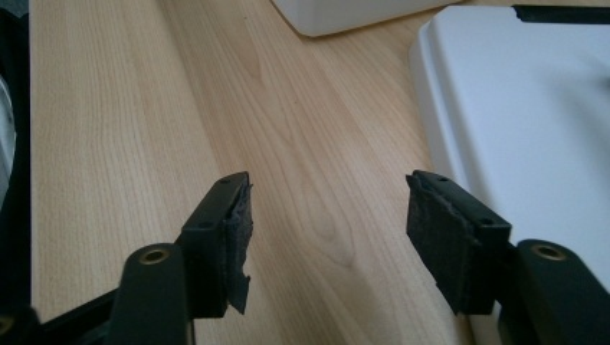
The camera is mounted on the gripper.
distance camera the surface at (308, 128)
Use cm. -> Approximately 16.8 cm
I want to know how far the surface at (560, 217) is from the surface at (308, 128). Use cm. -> Approximately 11.4 cm
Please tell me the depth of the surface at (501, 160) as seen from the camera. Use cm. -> Approximately 13.0 cm
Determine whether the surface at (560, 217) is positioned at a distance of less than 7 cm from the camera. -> No
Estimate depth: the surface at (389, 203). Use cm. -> Approximately 14.7 cm
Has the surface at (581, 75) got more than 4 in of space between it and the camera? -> Yes
